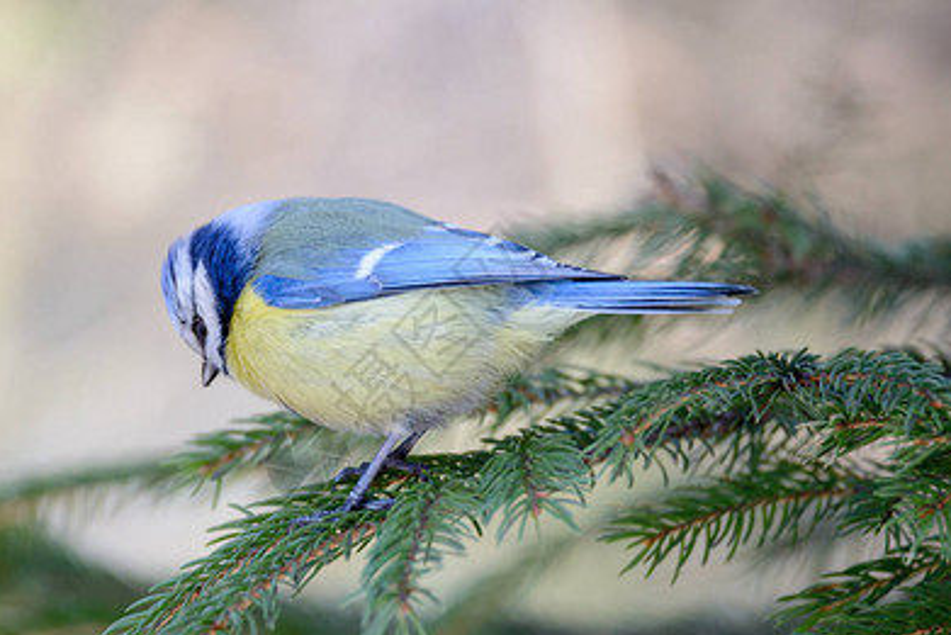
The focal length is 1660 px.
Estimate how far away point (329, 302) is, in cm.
30.8
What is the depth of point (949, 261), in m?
0.30
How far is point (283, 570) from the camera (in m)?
0.25
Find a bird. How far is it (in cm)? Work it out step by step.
Location: (383, 315)
Opposite edges: (169, 310), (752, 290)
Apparent size = √((752 − 169)² + (310 − 290)²) = 583 px
Actual size ≈ 10.8 cm
Depth = focal length × actual size ÷ apparent size = 1660 × 10.8 ÷ 583 = 30.8 cm
